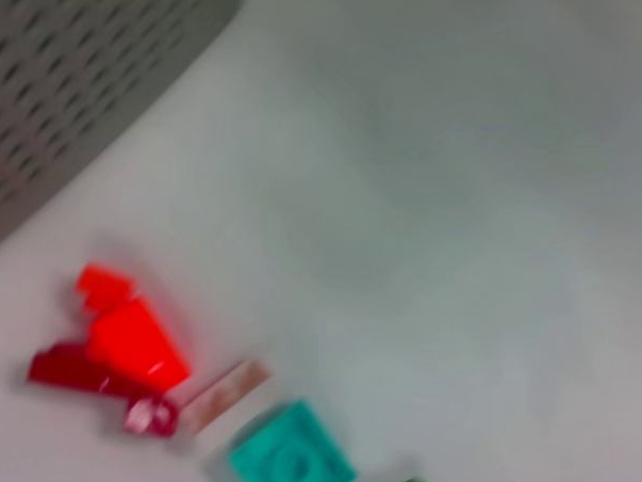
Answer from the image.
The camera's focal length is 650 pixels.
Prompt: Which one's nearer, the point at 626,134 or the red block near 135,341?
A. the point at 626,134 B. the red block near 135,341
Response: B.

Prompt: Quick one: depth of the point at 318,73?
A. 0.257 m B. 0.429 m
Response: A.

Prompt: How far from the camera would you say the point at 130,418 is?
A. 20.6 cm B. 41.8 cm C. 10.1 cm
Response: A.

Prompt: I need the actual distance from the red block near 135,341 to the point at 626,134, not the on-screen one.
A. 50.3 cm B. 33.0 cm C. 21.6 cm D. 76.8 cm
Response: C.

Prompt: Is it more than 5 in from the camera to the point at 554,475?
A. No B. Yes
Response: B.

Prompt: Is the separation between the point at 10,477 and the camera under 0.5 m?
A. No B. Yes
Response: B.

